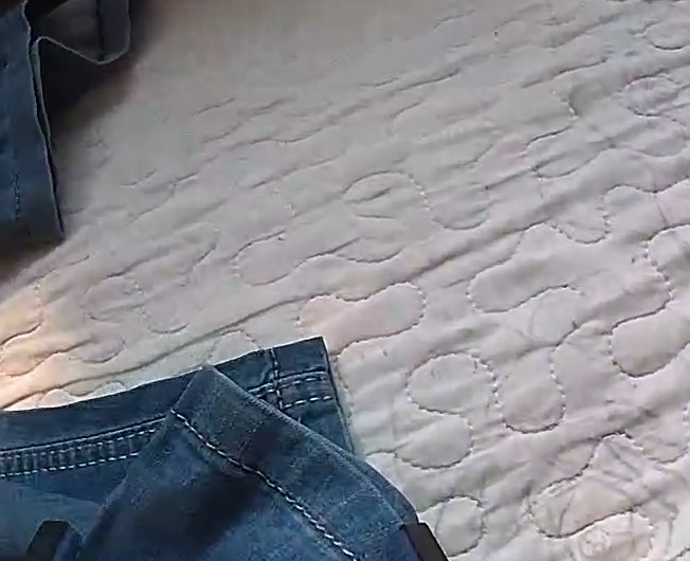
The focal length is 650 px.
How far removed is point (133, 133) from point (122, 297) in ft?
0.255

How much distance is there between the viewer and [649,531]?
15.7 centimetres

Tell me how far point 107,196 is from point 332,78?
0.335 feet

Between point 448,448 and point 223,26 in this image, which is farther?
point 223,26

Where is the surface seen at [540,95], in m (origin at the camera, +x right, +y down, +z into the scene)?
(0.072, -0.067, 0.220)

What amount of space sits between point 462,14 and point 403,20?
0.025 m

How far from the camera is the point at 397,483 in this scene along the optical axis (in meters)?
0.178

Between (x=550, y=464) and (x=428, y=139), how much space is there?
0.116 m

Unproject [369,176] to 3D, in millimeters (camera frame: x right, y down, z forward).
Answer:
(9, -36, 223)

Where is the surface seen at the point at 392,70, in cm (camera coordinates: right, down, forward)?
(2.0, -8.1, 24.1)

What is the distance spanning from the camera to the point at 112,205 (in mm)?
246

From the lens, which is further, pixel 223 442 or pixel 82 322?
pixel 82 322

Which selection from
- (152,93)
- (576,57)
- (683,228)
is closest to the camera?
(683,228)

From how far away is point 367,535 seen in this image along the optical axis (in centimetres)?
14.3

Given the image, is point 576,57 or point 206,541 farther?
point 576,57

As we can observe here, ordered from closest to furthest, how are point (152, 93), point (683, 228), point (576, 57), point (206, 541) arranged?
point (206, 541) → point (683, 228) → point (576, 57) → point (152, 93)

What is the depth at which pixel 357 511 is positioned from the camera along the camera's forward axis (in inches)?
5.71

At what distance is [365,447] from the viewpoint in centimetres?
18.6

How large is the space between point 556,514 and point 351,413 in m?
0.068

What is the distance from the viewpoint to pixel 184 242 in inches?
9.07

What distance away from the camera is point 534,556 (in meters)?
0.162

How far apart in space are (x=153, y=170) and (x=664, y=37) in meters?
0.211

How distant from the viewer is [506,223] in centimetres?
20.4
